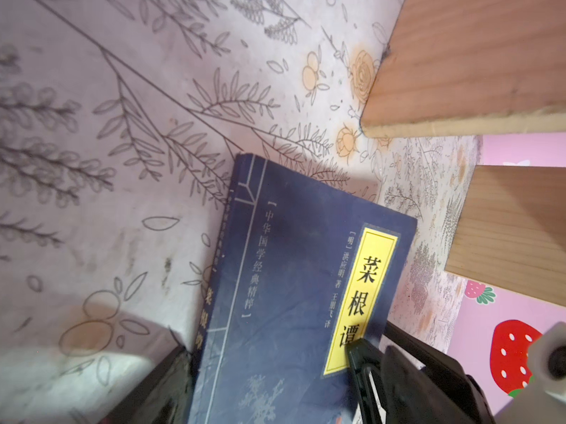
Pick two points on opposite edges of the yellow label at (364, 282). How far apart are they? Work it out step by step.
Real span ≈ 9.0 cm
Edges: (336, 371), (381, 232)
Apparent span = √((381 − 336)² + (371 − 232)²) = 146 px
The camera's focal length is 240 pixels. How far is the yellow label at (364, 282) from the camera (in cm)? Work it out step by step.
Depth = focal length × real span ÷ apparent span = 240 × 9.0 ÷ 146 = 14.8 cm
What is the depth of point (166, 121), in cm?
7.7
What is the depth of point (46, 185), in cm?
6.1
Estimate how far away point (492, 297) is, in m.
0.700
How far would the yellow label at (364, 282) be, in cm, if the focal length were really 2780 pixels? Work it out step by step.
Depth = focal length × real span ÷ apparent span = 2780 × 9.0 ÷ 146 = 171.4 cm
